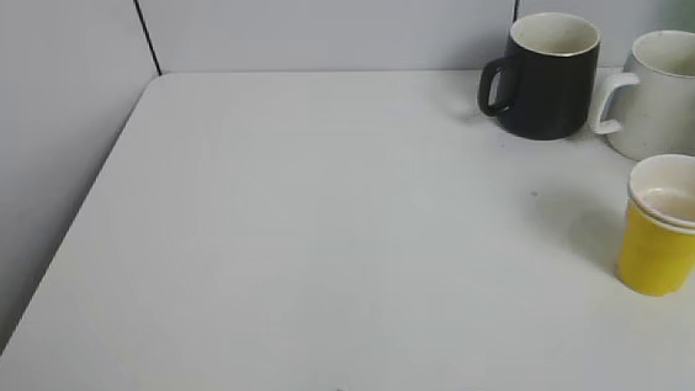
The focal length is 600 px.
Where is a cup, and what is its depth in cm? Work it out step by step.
Pixel: (664, 95)
Edge pixels: (636, 160), (679, 31)
Size in pixels = sqrt((679 - 636)^2 + (160 - 31)^2) = 136 px
Real size ≈ 12.0 cm
Distance = focal length * real size / size in pixels = 600 * 12.0 / 136 = 52.9 cm
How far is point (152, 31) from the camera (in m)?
0.638
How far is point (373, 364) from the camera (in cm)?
41.1
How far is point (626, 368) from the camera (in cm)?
40.9
